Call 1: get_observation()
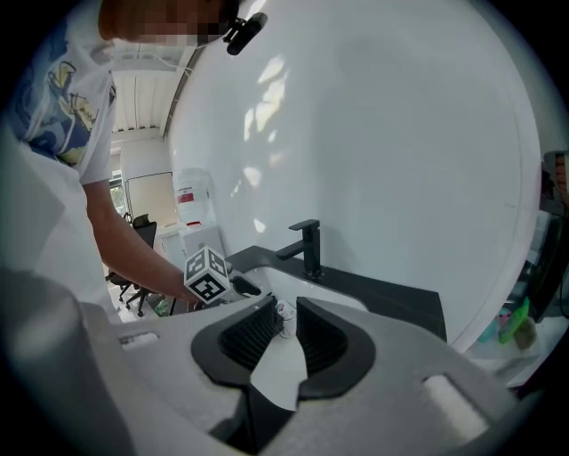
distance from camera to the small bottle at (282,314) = 0.407 m
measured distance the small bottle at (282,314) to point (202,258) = 0.326 m
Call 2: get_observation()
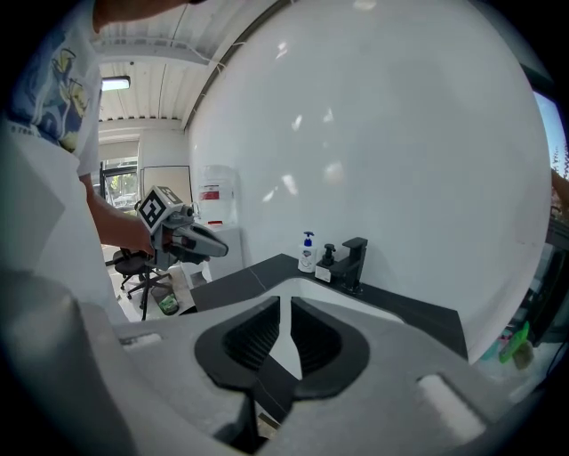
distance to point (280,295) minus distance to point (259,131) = -0.211 m
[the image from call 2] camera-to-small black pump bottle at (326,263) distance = 0.471 m
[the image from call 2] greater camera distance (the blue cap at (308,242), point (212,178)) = point (212,178)
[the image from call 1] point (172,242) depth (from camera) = 1.302 m
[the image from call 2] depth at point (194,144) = 1.717 m
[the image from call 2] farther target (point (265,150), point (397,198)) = point (265,150)
